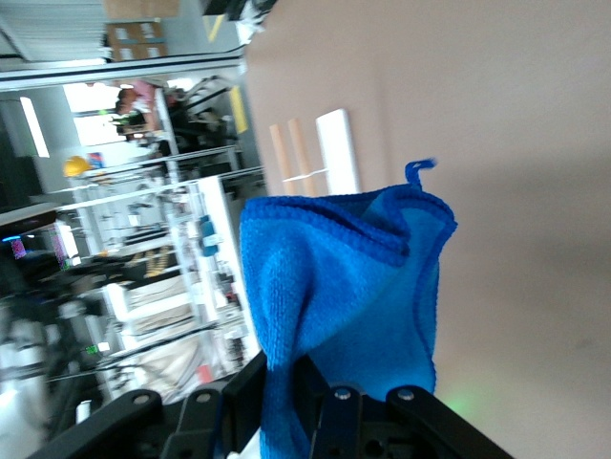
Estimate the true distance between pixel (186, 442) and pixel (474, 441).
Answer:
0.071 m
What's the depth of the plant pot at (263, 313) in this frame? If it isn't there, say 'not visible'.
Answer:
not visible
